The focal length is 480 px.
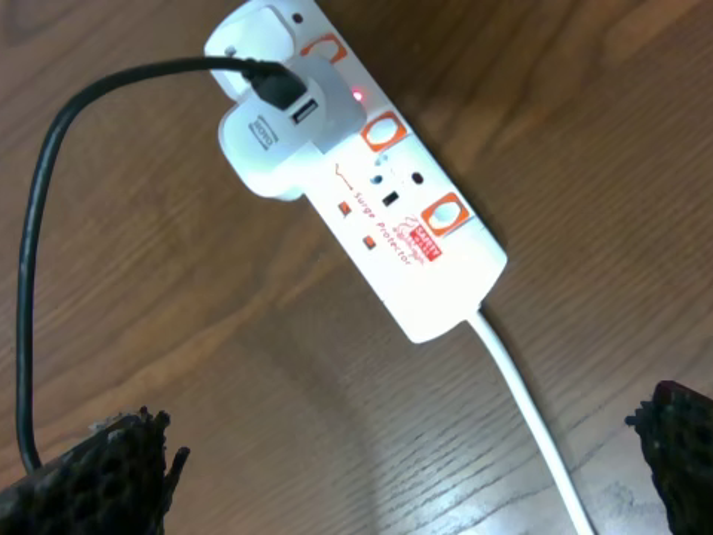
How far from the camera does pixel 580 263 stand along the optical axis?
9.80 inches

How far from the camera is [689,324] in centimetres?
23.6

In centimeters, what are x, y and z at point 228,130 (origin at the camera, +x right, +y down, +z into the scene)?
(-6.1, -6.6, 23.3)

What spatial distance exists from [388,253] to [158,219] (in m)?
0.157

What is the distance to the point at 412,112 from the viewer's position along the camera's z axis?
0.884 ft

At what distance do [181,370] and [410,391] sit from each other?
0.145 metres

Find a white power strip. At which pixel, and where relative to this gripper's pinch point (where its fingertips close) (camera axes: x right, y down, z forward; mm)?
(398, 237), offset (16, -50, 152)

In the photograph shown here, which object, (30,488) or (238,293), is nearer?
(30,488)

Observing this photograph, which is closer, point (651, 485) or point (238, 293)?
point (651, 485)

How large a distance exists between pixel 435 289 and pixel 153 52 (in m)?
0.234

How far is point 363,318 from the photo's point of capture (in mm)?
280

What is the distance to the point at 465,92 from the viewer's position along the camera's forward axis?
262mm

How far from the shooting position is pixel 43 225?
13.15 inches

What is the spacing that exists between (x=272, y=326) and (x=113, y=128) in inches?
6.55

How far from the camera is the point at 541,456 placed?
0.841 ft

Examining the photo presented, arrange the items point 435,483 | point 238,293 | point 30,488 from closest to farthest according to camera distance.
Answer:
point 30,488 → point 435,483 → point 238,293

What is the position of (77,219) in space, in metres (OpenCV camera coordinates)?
(-0.183, -0.032, 0.327)

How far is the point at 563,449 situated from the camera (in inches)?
9.95
